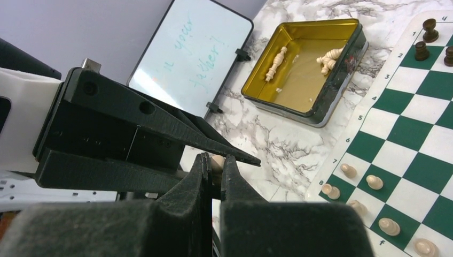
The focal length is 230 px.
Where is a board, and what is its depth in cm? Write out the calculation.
Location: (181, 70)
Opposite edges: (154, 34), (228, 73)
Apparent size = √((228 - 154)² + (73 - 34)²) = 84 px
Real size ≈ 20.4 cm
Depth = focal length × real size / apparent size = 230 × 20.4 / 84 = 55.9 cm
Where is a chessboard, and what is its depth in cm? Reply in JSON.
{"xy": [385, 172], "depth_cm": 29.2}
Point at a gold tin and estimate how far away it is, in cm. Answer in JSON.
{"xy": [301, 95], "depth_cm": 42.8}
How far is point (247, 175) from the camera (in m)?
0.442
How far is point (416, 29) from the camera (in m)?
0.338
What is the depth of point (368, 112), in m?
0.335
